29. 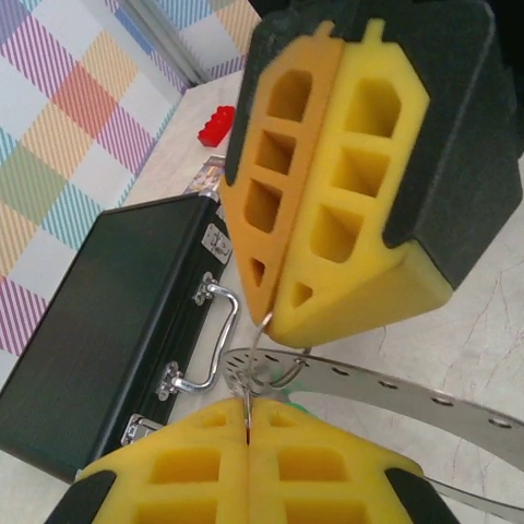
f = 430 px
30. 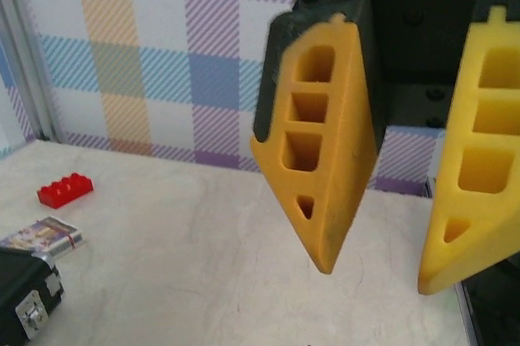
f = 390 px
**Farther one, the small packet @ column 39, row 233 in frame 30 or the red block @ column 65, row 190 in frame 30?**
The red block.

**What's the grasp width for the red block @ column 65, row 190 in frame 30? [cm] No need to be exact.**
3 cm.

